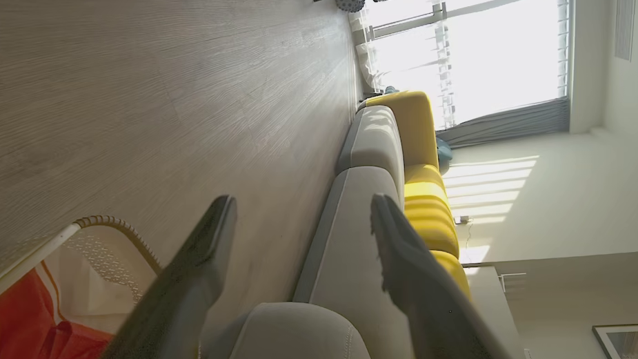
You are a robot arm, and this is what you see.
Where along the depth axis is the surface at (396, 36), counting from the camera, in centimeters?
Approximately 375.3 cm

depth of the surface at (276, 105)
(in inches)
Approximately 52.5 in

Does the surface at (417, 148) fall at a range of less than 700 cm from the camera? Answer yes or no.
Yes

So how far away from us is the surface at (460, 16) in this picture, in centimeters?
Approximately 356.7 cm

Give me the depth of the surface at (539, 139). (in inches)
Approximately 151.6 in

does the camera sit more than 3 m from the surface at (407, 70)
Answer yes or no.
Yes

